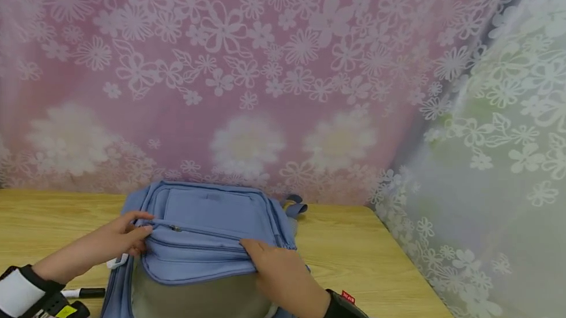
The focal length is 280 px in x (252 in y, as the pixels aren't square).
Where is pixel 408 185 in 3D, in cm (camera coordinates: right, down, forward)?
(30.8, 7.5, 73.6)

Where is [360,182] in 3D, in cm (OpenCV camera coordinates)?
(21.5, 7.6, 81.6)

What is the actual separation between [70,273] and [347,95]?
1.943ft

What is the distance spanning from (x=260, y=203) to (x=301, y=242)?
144mm

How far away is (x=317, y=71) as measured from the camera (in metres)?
0.58

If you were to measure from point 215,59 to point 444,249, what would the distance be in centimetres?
63.5

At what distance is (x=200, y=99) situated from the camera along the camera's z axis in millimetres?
550

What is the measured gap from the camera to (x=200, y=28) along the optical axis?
47.8cm

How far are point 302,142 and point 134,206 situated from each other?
41.6 centimetres

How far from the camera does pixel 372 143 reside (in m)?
0.73

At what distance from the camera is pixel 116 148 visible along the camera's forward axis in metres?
0.57

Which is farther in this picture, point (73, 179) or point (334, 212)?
point (334, 212)

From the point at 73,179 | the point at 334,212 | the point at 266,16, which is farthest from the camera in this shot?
the point at 334,212

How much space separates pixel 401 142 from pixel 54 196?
871 millimetres

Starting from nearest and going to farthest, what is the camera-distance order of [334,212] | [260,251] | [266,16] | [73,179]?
[260,251] < [266,16] < [73,179] < [334,212]

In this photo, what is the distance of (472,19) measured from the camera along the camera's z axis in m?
0.57

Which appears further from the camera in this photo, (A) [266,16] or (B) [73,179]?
(B) [73,179]

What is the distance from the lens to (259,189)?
73.6 cm

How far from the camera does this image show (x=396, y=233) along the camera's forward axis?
2.524ft

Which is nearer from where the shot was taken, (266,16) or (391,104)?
(266,16)

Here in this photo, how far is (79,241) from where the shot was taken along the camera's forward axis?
1.007 feet

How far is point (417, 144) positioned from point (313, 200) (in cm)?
30.8

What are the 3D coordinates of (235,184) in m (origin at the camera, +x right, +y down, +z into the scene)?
(-0.126, 0.077, 0.729)
